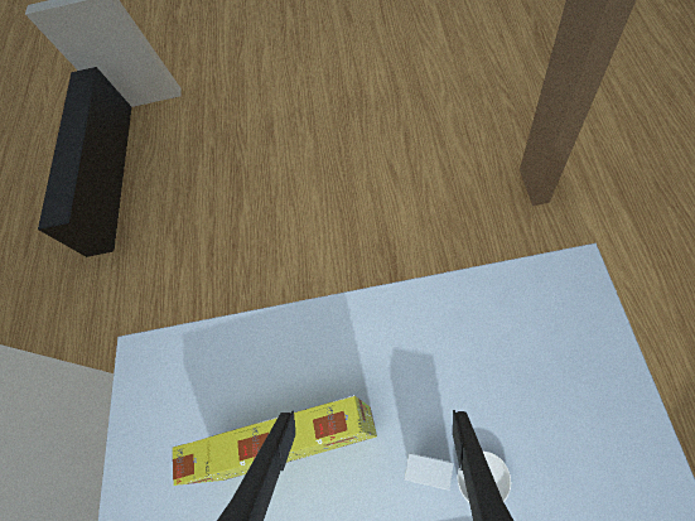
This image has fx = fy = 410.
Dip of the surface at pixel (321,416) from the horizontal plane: 0 degrees
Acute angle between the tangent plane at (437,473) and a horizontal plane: 0 degrees
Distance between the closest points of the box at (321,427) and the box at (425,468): 5cm
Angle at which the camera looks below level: 61 degrees
